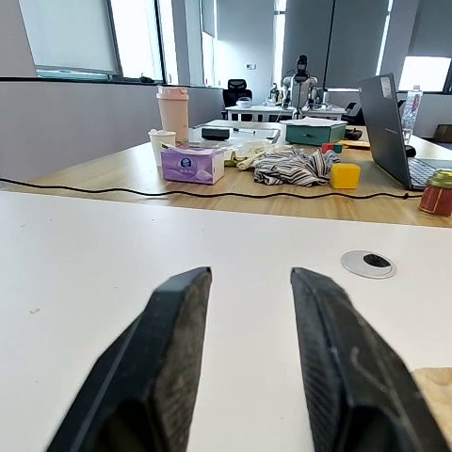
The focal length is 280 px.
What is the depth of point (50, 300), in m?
0.268
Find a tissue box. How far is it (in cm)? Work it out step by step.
Location: (184, 164)
Opposite edges: (191, 182), (193, 149)
Apparent size = sqrt((193 - 191)^2 + (182 - 149)^2) = 33 px
Physical size ≈ 7.1 cm
Depth = focal length * physical size / apparent size = 280 * 7.1 / 33 = 60.2 cm
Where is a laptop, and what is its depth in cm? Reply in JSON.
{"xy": [414, 179], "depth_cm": 66.8}
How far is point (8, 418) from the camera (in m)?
0.174
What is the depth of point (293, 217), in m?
0.436
